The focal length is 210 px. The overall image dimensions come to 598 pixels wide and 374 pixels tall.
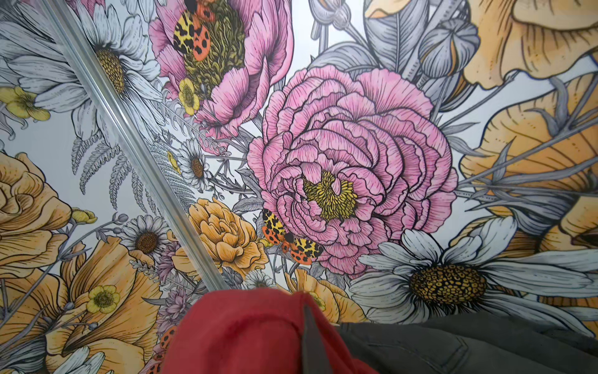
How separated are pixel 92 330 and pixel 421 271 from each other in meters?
0.691

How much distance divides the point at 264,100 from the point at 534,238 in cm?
40.8

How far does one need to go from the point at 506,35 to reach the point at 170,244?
756mm

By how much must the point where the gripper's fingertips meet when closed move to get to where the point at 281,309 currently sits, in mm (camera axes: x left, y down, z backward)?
(5, -3, -1)

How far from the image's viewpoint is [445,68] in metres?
0.229

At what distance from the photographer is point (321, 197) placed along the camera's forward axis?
381 millimetres

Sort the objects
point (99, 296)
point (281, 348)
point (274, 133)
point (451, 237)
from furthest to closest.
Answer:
point (99, 296) → point (274, 133) → point (451, 237) → point (281, 348)

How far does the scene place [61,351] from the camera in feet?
1.392

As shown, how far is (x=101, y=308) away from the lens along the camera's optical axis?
1.572 feet

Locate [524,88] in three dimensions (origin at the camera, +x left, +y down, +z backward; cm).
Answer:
(-22.9, -10.1, -20.8)

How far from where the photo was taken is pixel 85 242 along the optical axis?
47.1 cm

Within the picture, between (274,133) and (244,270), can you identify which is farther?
(244,270)

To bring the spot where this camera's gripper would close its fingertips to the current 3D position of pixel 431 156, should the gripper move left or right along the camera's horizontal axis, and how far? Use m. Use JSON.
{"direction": "right", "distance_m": 0.180}

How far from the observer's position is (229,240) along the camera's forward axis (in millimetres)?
588

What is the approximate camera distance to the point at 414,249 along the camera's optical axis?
337 mm

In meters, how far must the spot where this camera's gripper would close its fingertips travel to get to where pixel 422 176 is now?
0.272

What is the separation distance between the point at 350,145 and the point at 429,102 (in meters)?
0.106

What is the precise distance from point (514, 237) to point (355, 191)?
202 millimetres

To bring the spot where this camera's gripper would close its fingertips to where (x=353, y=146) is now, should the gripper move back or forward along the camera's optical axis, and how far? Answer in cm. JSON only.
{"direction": "forward", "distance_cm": 21.9}

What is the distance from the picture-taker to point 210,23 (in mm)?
336

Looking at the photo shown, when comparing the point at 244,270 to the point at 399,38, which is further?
the point at 244,270

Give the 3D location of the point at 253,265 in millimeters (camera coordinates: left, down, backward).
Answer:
(112, 179, -588)

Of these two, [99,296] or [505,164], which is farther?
[99,296]

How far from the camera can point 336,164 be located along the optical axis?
0.339 meters

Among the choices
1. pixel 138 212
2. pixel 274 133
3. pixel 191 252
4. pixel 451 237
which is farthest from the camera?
pixel 191 252

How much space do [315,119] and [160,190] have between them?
0.503 metres

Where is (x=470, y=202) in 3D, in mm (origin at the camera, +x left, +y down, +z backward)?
(-230, 5, -271)
